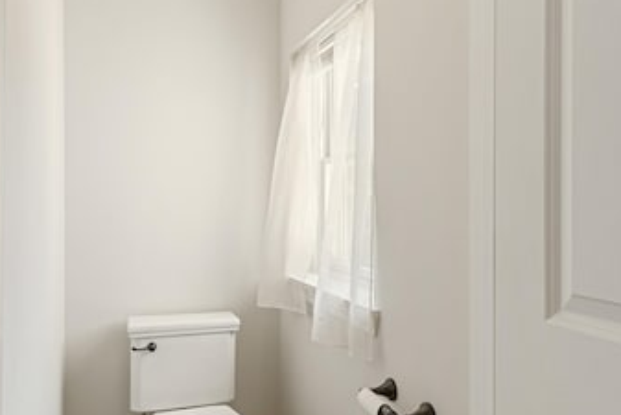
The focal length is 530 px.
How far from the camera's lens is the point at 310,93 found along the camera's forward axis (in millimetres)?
2118

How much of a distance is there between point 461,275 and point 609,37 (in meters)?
0.63

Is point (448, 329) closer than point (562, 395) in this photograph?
No

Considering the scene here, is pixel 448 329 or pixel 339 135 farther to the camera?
pixel 339 135

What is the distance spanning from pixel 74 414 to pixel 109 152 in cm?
109

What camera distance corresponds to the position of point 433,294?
126cm

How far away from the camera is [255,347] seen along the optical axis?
8.18 ft

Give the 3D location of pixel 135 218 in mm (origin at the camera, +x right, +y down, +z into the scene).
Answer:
(-759, 43, 2290)

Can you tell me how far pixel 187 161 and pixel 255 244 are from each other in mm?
495

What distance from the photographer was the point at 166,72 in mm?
2319

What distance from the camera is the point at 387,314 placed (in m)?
1.46

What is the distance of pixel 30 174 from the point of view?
1410 millimetres

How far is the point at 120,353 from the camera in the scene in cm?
229

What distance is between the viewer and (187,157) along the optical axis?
2366 millimetres

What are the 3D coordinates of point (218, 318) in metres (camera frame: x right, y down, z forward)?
(-0.40, 0.47, 2.30)

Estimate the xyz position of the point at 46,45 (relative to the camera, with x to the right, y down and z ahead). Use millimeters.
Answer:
(-883, -546, 1734)

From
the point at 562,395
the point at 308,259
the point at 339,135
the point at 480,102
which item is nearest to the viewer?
the point at 562,395

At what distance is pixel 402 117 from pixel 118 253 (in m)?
1.45

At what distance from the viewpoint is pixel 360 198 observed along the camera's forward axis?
5.20 feet

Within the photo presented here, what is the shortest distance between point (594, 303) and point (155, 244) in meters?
1.96

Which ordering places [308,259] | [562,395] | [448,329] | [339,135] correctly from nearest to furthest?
[562,395]
[448,329]
[339,135]
[308,259]

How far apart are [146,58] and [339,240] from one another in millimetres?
1211

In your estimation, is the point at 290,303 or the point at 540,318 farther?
the point at 290,303
